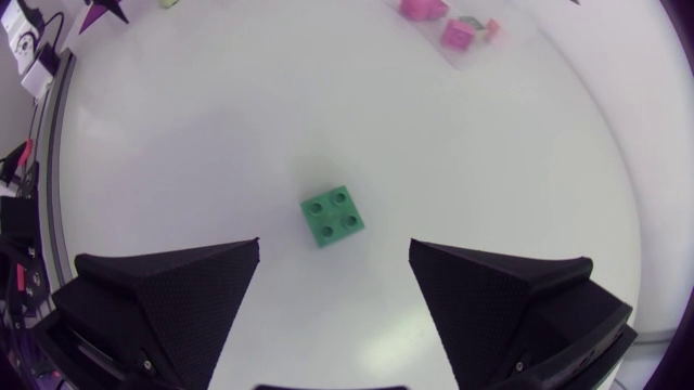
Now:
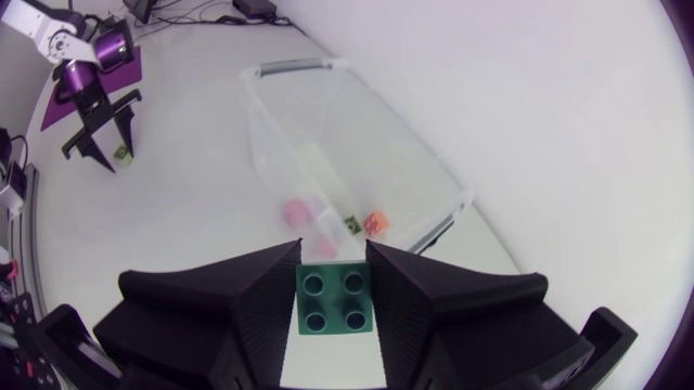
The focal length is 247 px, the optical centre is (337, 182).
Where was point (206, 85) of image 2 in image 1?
out of view
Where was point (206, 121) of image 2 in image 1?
out of view
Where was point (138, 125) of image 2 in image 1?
out of view
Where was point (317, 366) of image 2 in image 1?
[472, 170]
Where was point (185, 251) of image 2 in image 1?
[273, 36]
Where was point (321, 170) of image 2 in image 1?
out of view
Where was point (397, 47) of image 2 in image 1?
out of view
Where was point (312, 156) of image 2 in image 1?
out of view
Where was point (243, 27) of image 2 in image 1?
out of view
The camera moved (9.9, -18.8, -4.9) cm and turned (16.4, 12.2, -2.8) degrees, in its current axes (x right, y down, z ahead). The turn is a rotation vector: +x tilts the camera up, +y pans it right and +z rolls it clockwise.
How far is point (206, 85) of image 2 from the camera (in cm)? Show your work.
Same point in image 1: out of view, so can't triangulate
Depth ≈ 47.7 cm
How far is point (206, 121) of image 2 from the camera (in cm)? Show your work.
Same point in image 1: out of view, so can't triangulate
Depth ≈ 41.9 cm
